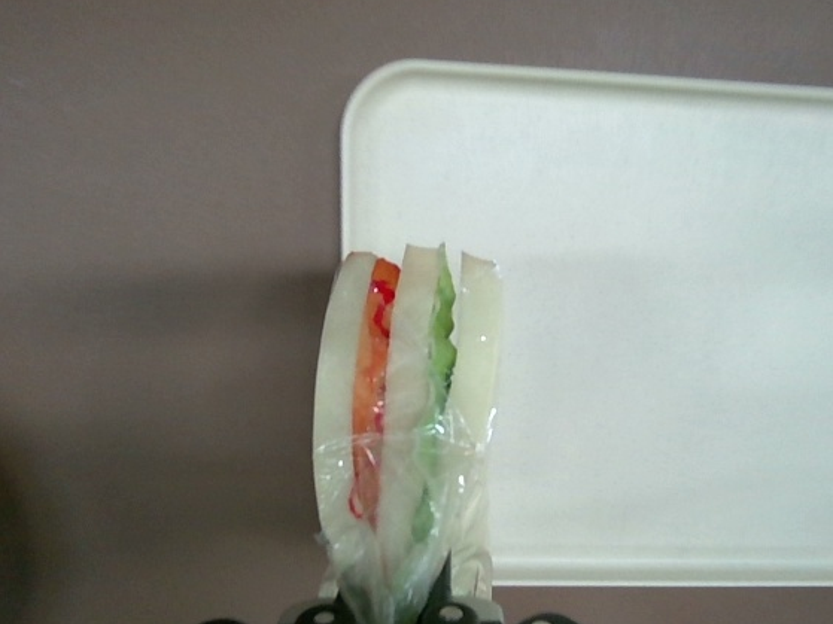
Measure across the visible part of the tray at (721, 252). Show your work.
Actual span ≈ 27.8 cm
Edges: (646, 78), (646, 583)
Apparent span = 583 − 78 = 505 px
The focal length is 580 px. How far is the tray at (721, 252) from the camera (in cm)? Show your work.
Depth = focal length × actual span ÷ apparent span = 580 × 27.8 ÷ 505 = 31.9 cm
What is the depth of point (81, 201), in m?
0.276
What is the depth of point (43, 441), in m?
0.304
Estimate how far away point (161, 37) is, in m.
0.261
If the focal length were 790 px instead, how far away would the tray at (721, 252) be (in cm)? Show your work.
Depth = focal length × actual span ÷ apparent span = 790 × 27.8 ÷ 505 = 43.5 cm
